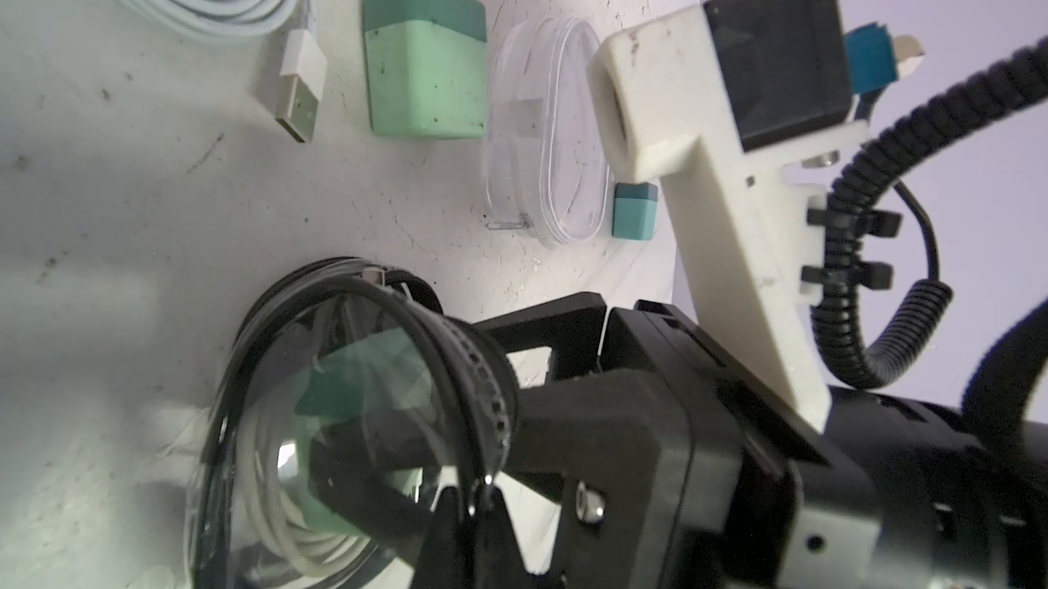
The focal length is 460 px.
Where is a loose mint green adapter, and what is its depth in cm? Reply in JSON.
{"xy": [426, 59], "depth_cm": 14.3}
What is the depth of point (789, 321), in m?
0.095
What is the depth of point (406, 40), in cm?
14.2
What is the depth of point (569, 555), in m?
0.094
